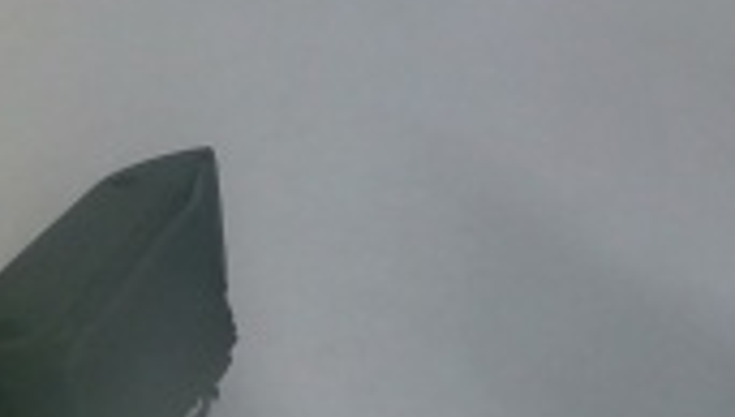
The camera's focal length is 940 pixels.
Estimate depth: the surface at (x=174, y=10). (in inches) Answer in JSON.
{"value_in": 7.6}
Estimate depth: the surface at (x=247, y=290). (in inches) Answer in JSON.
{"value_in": 6.1}
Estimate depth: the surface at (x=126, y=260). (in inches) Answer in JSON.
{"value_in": 3.1}
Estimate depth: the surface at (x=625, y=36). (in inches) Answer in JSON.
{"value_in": 6.2}
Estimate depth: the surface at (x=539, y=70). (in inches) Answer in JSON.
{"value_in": 6.3}
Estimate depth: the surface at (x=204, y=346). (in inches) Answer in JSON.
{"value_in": 3.7}
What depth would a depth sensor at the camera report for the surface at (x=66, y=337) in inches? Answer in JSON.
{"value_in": 2.7}
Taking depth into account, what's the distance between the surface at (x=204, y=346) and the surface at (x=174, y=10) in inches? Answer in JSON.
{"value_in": 4.5}
